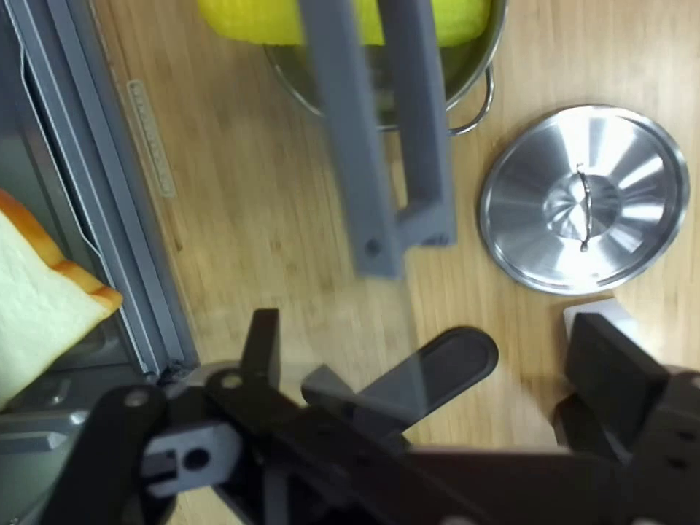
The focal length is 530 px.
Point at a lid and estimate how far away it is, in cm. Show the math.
Position in the image: (587, 184)
Endpoints: (520, 137), (649, 265)
Size in the image = sqrt((649 - 520)^2 + (265 - 137)^2) = 182 px
Actual size ≈ 11.6 cm
Depth = focal length * actual size / size in the image = 530 * 11.6 / 182 = 33.8 cm
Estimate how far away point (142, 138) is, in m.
0.356
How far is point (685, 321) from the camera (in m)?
0.351
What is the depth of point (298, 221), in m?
0.362
